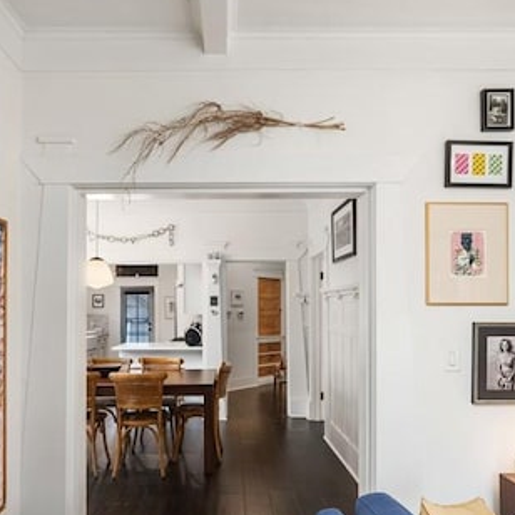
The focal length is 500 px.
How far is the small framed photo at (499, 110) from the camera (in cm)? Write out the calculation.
Edges: (497, 88), (497, 131)
Real size ≈ 21.2 cm
Size in the image = 131 - 88 = 43 px
Depth = focal length × real size / size in the image = 500 × 21.2 / 43 = 246.5 cm
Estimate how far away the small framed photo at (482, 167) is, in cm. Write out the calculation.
Edges: (444, 164), (512, 164)
Real size ≈ 33.1 cm
Size in the image = 512 - 444 = 68 px
Depth = focal length × real size / size in the image = 500 × 33.1 / 68 = 243.4 cm
